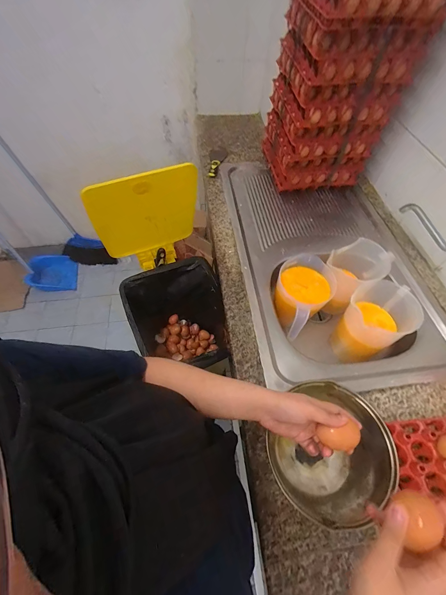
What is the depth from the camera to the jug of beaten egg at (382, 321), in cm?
70.1
